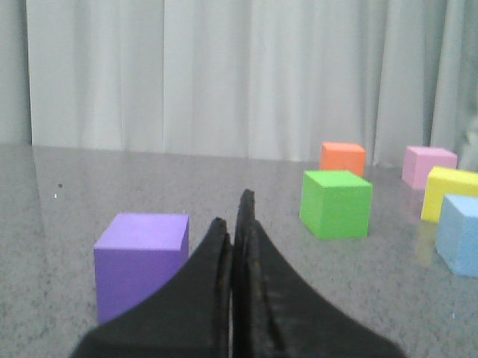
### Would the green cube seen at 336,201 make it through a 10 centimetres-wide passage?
Yes

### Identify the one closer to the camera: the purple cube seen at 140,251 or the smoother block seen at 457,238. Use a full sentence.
The nearer to the camera, of the purple cube seen at 140,251 and the smoother block seen at 457,238, is the purple cube.

